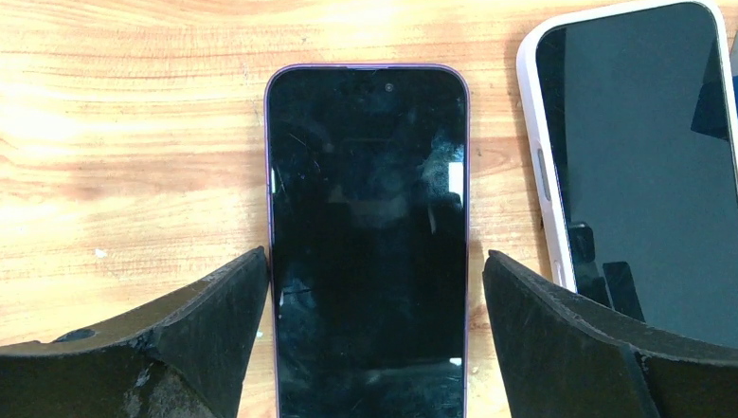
**camera to the point at (377,245) distance pls
In meters, please. Just the number.**
0.14

**The point at (225,201) is how far from the camera, in meters? Just the number.**
0.15

**distance from camera to the point at (98,273), in meters? Just the number.**
0.15

**The point at (735,136) — depth, in meters? Just the number.**
0.15

